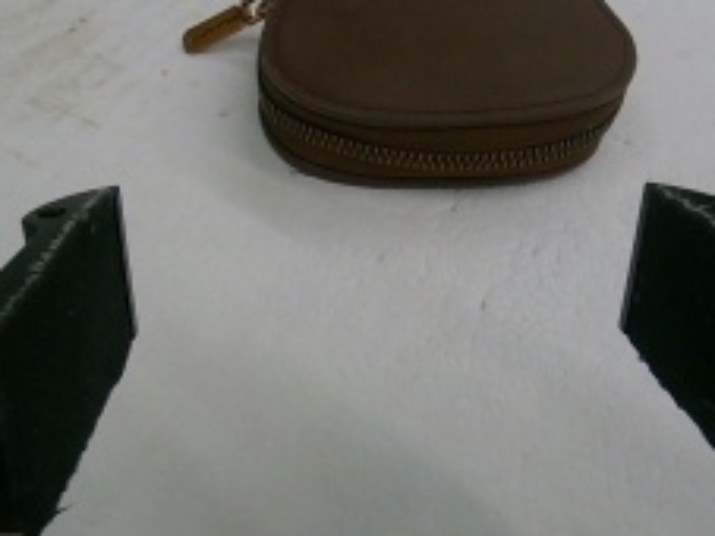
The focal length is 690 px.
camera-to-pixel column 518, row 29 distance (centimeters)	19.9
deeper of pixel column 373, row 307 and pixel column 666, row 234	pixel column 373, row 307
nearest to cam (pixel column 121, row 48|pixel column 398, row 174)	pixel column 398, row 174
range to pixel column 212, row 512 (centimeters)	13.6
pixel column 549, row 395 camera range (centimeters)	15.6
